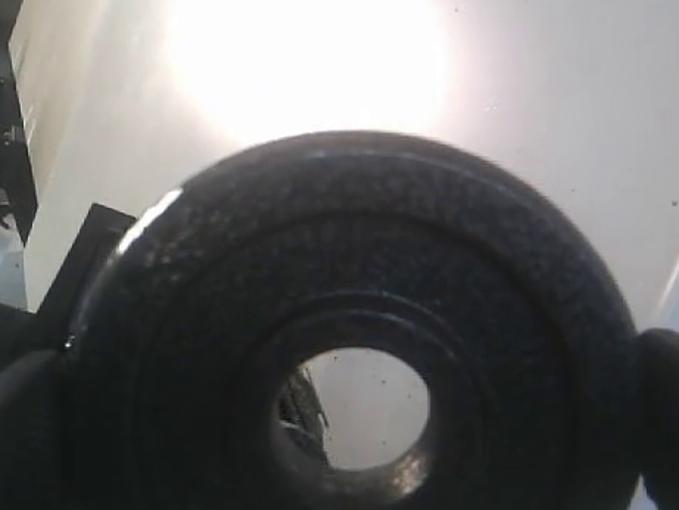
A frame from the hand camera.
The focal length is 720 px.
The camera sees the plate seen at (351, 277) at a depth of 92 mm.
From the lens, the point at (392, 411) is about 254 mm away.
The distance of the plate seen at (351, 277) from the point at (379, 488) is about 25 mm.
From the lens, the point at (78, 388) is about 93 mm away.
